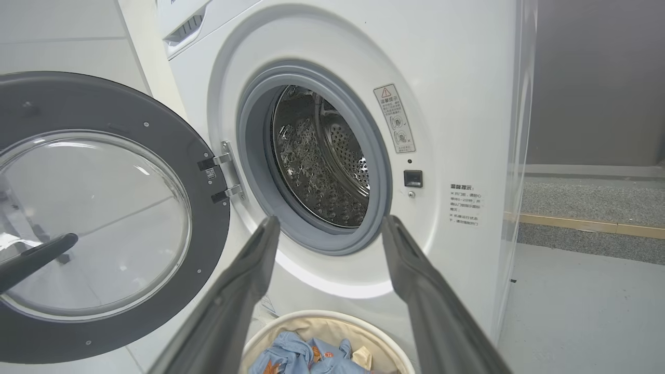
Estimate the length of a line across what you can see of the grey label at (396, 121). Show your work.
Actual span ≈ 8.2 cm
Edge pixels: (383, 86), (408, 152)
Span in the image = √((408 - 383)² + (152 - 86)²) = 71 px
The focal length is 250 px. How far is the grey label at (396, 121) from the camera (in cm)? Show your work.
Distance from the camera = focal length · actual span / span in the image = 250 · 8.2 / 71 = 28.9 cm
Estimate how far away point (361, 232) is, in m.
0.401
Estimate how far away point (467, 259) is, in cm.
29.3
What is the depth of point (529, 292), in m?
0.659
